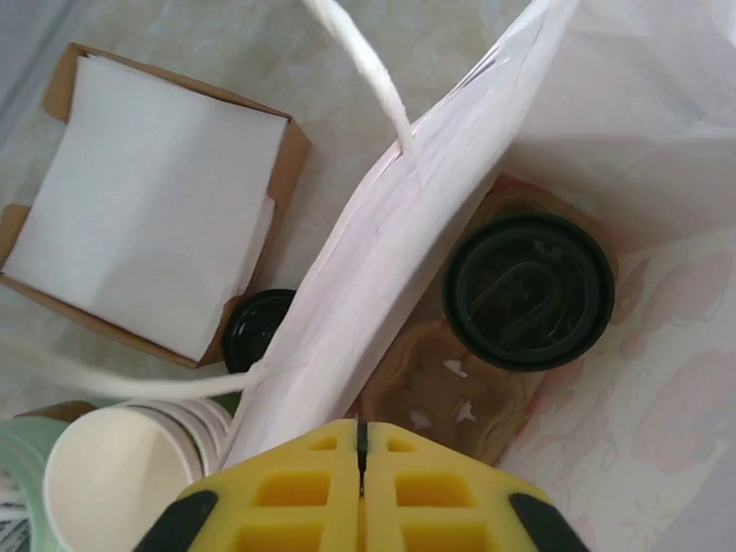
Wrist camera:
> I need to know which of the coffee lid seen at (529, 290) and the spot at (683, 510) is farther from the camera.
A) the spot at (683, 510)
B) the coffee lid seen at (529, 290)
B) the coffee lid seen at (529, 290)
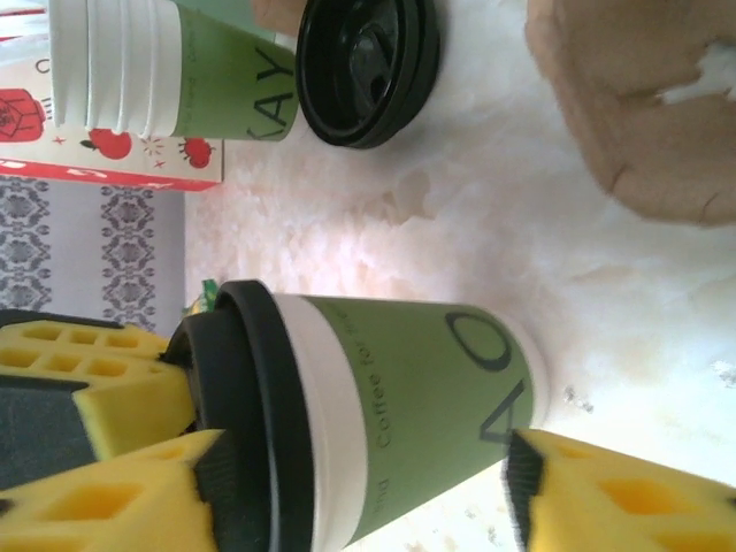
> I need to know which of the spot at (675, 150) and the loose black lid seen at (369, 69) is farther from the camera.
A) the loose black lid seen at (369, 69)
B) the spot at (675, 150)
A) the loose black lid seen at (369, 69)
